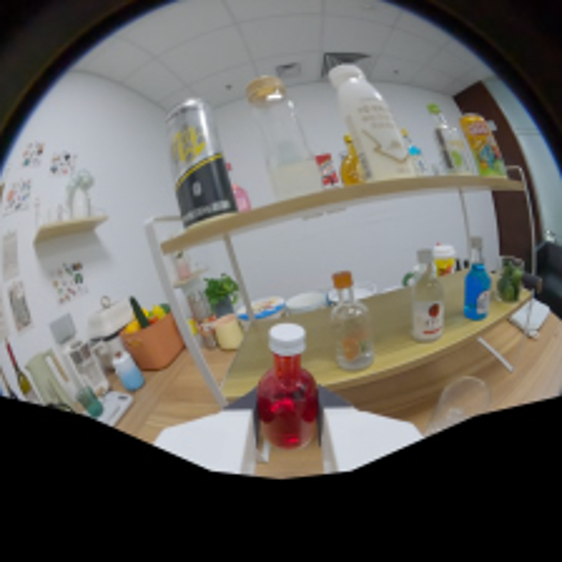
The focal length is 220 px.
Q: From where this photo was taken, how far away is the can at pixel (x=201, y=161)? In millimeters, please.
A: Roughly 162 millimeters.
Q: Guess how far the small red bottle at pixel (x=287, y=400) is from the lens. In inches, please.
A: Looks like 3.8 inches.
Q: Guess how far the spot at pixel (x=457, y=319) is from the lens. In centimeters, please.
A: I'd estimate 20.4 centimeters.
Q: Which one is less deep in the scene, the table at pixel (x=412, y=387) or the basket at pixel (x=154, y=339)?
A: The table is the nearer one.
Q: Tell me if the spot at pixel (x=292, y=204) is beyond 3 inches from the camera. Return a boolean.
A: True
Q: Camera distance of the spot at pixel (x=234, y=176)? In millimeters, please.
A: It's about 1864 millimeters away.
